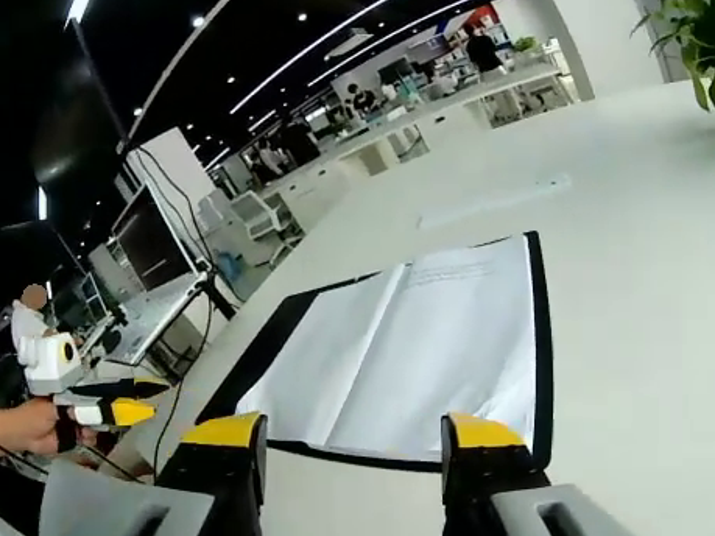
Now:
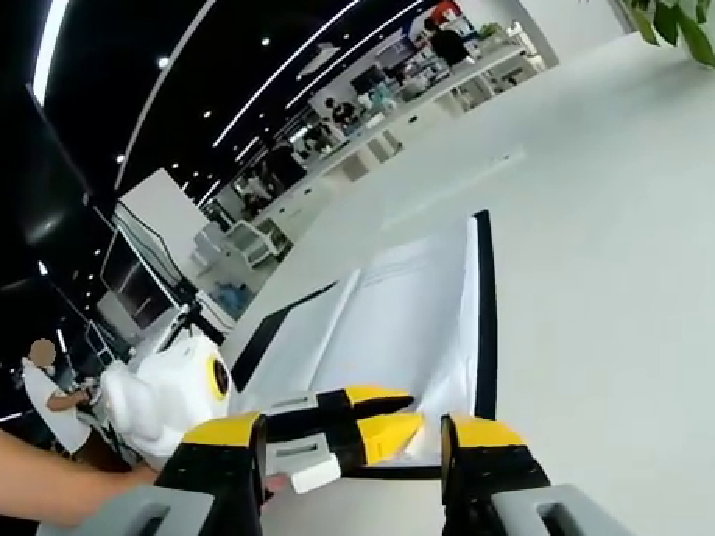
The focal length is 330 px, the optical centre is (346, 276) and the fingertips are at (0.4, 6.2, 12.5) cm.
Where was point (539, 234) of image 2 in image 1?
[588, 263]
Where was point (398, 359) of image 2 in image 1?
[457, 364]
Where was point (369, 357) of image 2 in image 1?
[427, 357]
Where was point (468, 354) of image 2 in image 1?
[526, 371]
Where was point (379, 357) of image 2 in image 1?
[437, 359]
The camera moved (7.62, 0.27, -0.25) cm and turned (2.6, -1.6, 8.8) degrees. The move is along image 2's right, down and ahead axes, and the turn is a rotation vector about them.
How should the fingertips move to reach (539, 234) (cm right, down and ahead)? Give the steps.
Same point in image 1: (588, 263)
Lens distortion: too large to triangulate
Estimated depth ≈ 27.9 cm
Right of the camera ≈ 18.7 cm
Down from the camera ≈ -4.1 cm
Offset = (right, down, depth) − fingertips = (18.7, -4.1, 27.9) − (0.4, 6.2, 12.5) = (18.3, -10.3, 15.4) cm
If I closed now, would that point be between the fingertips? no
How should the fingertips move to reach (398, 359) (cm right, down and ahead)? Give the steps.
Same point in image 1: (457, 364)
Lens distortion: too large to triangulate
Estimated depth ≈ 27.6 cm
Right of the camera ≈ 4.4 cm
Down from the camera ≈ 7.1 cm
Offset = (right, down, depth) − fingertips = (4.4, 7.1, 27.6) − (0.4, 6.2, 12.5) = (4.0, 0.9, 15.1) cm
If I closed now, would that point be between the fingertips? no
